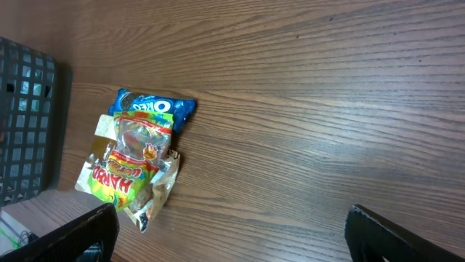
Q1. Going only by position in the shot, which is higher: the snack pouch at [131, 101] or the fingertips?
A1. the snack pouch at [131, 101]

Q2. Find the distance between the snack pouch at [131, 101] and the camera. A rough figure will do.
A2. around 43 cm

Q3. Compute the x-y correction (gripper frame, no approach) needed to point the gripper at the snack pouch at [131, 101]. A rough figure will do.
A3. left by 18 cm; down by 6 cm

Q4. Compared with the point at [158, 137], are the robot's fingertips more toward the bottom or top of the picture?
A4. bottom

